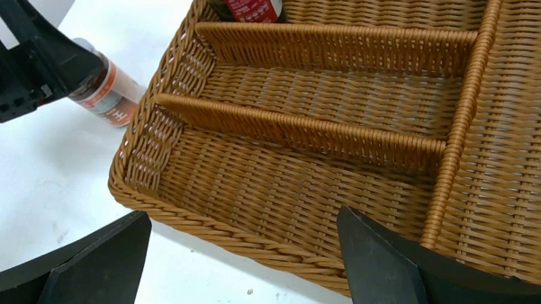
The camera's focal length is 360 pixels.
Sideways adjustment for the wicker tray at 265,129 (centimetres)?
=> 1.6 cm to the right
